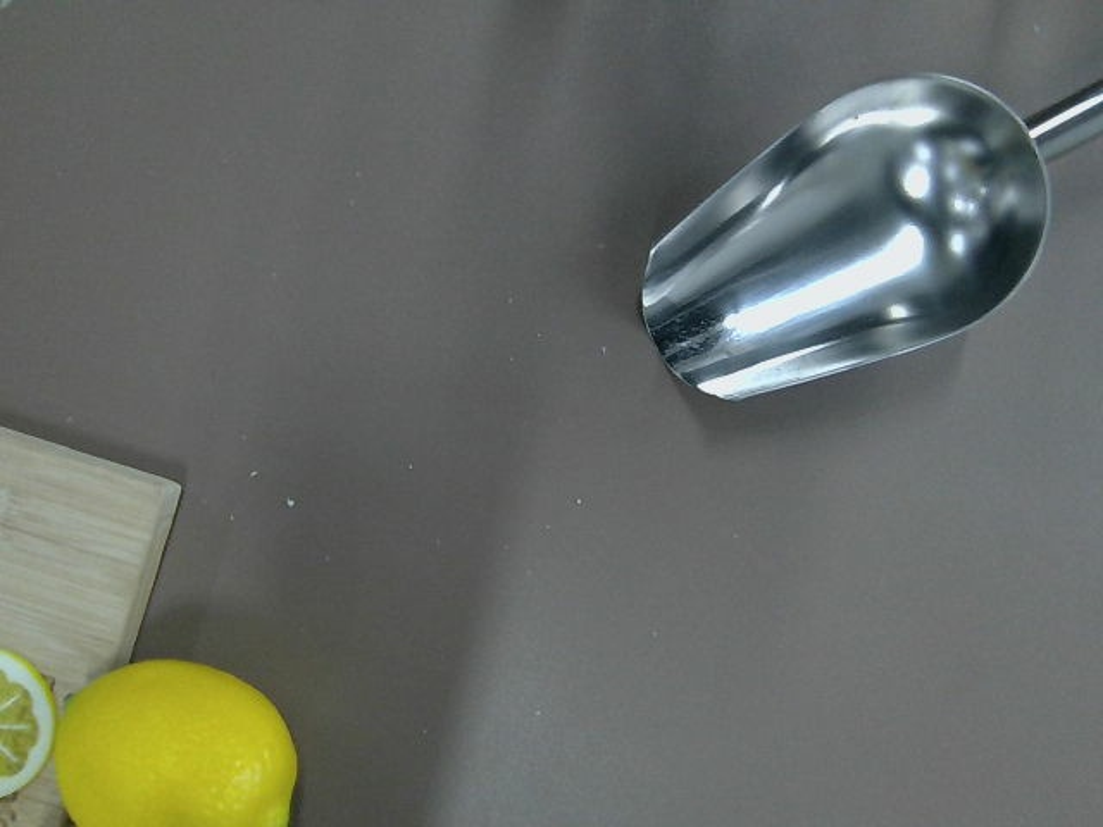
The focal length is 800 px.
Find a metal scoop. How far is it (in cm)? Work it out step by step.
Location: (890, 219)
Edge pixels: (839, 98), (921, 345)
Span in pixels = sqrt((921 - 839)**2 + (345 - 98)**2) = 260 px
True span ~ 9.7 cm
Depth = focal length * true span / span in pixels = 800 * 9.7 / 260 = 29.8 cm
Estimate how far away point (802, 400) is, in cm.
32.8
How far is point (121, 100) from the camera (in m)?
0.338
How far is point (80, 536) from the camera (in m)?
0.316
